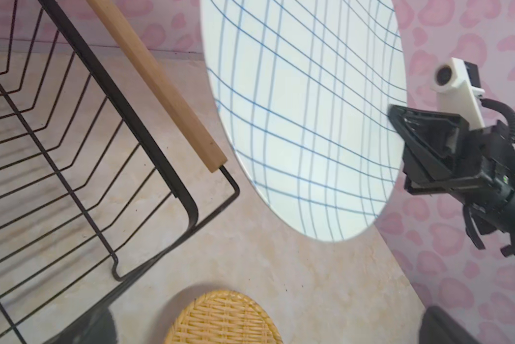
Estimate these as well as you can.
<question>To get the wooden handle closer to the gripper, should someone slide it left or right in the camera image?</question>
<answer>Right.</answer>
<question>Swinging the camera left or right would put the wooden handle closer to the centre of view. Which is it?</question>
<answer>Left.</answer>
